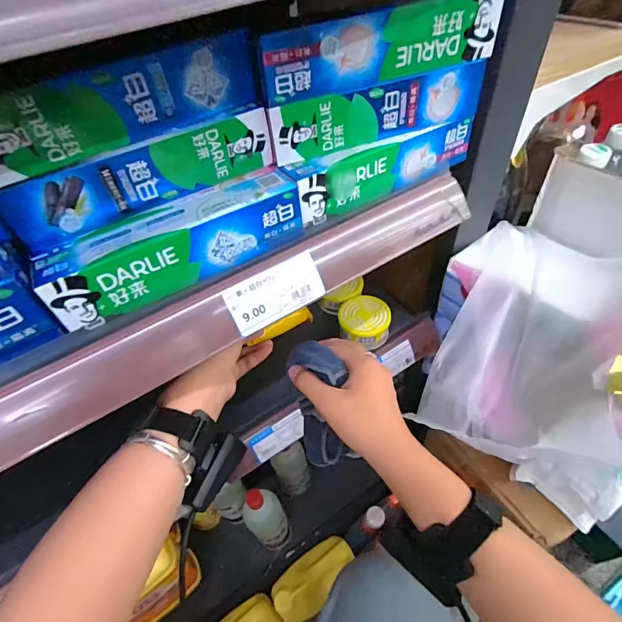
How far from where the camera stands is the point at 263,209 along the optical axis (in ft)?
0.935

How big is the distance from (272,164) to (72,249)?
160 mm

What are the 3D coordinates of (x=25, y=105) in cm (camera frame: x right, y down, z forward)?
(-16.0, -11.6, 21.6)

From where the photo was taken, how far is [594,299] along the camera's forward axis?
402 mm

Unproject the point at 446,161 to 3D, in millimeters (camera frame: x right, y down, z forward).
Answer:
(129, -141, 363)

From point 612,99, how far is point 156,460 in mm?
1810

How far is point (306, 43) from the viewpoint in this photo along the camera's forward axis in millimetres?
256

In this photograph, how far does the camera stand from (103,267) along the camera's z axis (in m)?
0.250

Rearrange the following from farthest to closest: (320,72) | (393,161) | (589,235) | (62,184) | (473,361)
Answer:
(589,235) → (473,361) → (393,161) → (320,72) → (62,184)

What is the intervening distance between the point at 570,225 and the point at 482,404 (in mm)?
274

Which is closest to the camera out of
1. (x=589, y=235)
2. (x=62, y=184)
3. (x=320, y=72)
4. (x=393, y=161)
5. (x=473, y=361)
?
(x=62, y=184)

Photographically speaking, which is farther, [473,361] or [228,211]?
[473,361]

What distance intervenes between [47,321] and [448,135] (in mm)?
355

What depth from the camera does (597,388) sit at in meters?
0.287

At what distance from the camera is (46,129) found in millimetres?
227

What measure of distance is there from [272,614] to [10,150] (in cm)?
70.6

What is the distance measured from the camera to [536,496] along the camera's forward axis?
520 mm

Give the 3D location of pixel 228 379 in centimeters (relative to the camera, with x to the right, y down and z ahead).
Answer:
(-8.1, 6.7, 37.6)

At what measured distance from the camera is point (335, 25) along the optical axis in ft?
0.835

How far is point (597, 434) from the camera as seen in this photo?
0.931 ft

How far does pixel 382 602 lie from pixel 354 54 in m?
0.523

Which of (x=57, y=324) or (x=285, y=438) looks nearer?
(x=57, y=324)

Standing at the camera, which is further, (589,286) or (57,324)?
(589,286)
